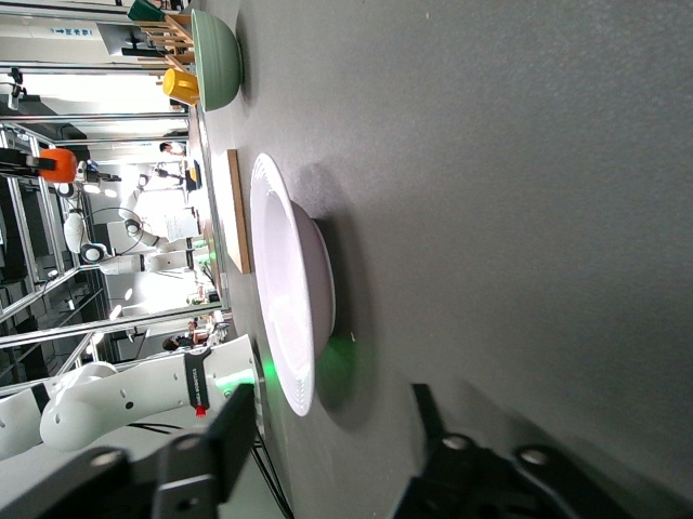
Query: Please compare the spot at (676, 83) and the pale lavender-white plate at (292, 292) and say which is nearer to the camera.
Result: spot at (676, 83)
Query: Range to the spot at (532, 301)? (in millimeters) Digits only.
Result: 130
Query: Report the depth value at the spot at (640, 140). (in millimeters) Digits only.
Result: 93
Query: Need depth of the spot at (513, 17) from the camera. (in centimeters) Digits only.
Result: 12.2
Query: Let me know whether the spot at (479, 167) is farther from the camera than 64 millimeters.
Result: yes
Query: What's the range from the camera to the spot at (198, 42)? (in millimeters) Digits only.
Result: 542
